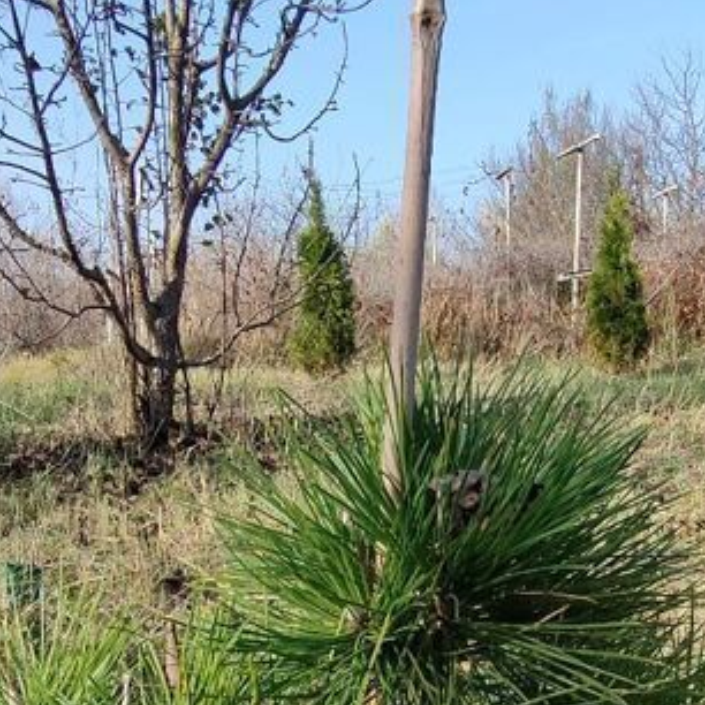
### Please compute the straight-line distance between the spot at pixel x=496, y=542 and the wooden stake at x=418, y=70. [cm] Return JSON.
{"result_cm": 30.9}

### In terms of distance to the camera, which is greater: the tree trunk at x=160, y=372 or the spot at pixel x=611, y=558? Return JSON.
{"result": "tree trunk at x=160, y=372"}

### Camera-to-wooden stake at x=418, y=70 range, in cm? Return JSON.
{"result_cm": 77.0}

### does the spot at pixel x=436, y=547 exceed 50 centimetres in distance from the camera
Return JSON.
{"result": true}

